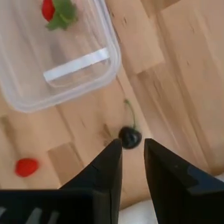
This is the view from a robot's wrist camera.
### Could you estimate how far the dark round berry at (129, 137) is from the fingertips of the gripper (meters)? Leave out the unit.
0.115

